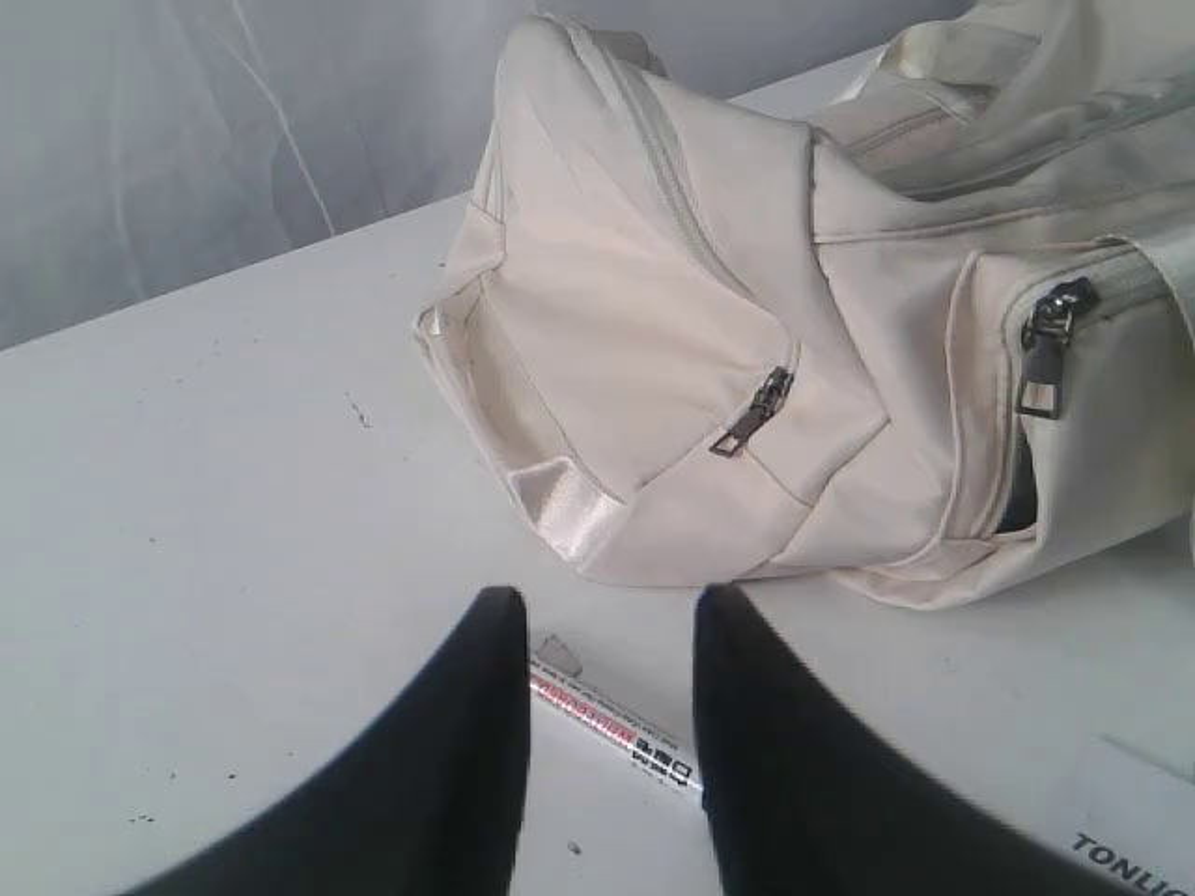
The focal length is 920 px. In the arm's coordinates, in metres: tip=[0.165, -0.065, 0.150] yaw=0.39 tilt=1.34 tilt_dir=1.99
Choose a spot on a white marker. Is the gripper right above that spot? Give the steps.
White marker: at (617, 727)
Spot straight below the gripper: below the picture
Error right in the picture ≈ -0.015 m
Error up in the picture ≈ 0.103 m
Picture right, in the arm's axes = (cos(yaw), sin(yaw)) = (cos(0.39), sin(0.39)) = (0.925, 0.380)
Picture up, in the arm's axes = (-sin(yaw), cos(yaw)) = (-0.380, 0.925)
Move = error right * picture right + error up * picture up = -0.015 * (0.925, 0.380) + 0.103 * (-0.380, 0.925) = (-0.053, 0.090) m
New position = tip + move = (0.165, -0.065) + (-0.053, 0.090) = (0.112, 0.025) m
Distance to move = sqrt((-0.053)^2 + 0.090^2) = 0.104 m
Lined up (within 0.02 m)? 0.104 >= 0.02, so no
